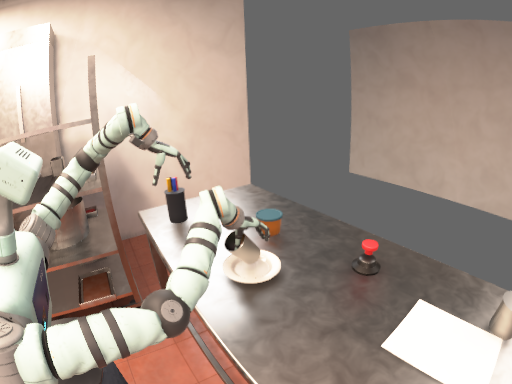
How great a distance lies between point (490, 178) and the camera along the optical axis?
2.666 metres

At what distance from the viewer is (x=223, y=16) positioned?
2.593 meters

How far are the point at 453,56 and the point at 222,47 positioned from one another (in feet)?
11.193

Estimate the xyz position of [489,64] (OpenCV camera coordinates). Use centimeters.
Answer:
(334.0, -182.4, 223.1)

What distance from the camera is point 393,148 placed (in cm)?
404.5

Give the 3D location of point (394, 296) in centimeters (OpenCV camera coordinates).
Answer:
(38.0, 28.7, 59.1)

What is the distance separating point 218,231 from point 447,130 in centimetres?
414.7

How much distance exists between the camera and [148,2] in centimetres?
206.0

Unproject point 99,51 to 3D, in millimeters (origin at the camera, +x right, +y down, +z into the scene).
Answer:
(-1573, -1412, 1962)

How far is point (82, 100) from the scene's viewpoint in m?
2.016

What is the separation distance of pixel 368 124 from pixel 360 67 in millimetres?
1108

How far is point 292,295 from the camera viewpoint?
64.5cm

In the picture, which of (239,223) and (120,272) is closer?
(239,223)

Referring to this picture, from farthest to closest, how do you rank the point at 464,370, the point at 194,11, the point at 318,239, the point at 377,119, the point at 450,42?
the point at 377,119 > the point at 450,42 > the point at 194,11 > the point at 318,239 > the point at 464,370

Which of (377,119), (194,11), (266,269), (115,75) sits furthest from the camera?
(377,119)

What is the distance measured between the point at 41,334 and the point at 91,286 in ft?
5.286

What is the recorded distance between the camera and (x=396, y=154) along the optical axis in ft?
13.194

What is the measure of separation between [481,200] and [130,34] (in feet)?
16.852

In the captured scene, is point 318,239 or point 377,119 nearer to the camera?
point 318,239

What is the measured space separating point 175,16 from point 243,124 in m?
1.593

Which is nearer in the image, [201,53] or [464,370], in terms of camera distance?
[464,370]

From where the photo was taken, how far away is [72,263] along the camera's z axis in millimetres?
1269

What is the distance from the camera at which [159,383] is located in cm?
106.4
